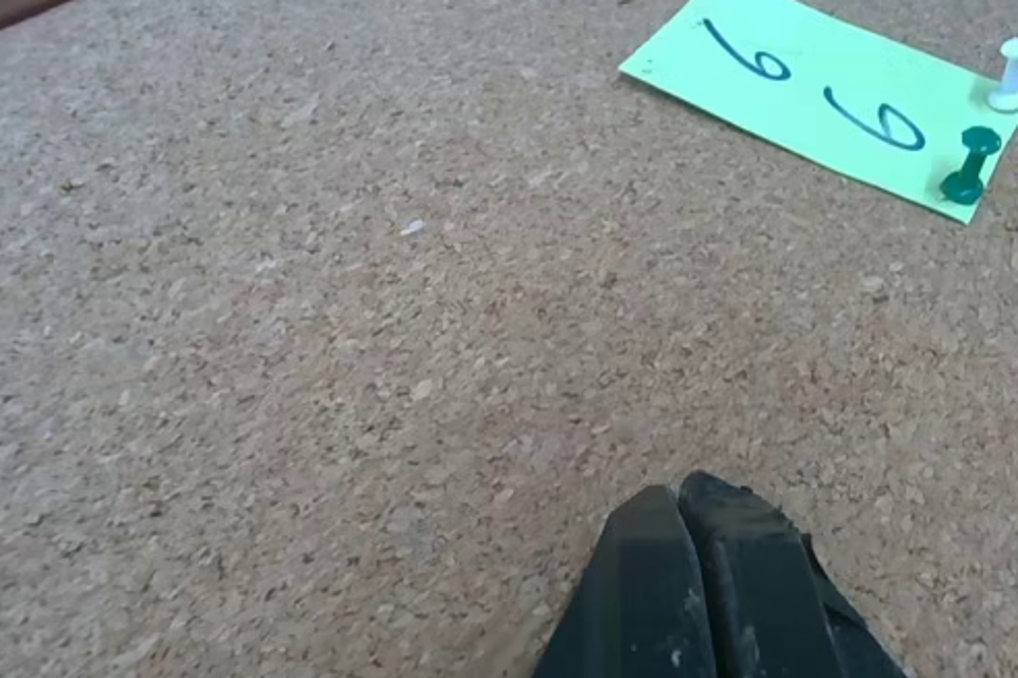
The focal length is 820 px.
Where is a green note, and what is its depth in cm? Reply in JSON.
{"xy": [876, 110], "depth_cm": 16.9}
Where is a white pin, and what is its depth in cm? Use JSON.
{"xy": [1010, 96], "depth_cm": 17.3}
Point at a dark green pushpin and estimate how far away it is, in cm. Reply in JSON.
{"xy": [963, 187], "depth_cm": 15.1}
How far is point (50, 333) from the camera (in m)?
0.119
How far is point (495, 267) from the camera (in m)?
0.133
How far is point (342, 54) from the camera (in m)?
0.169
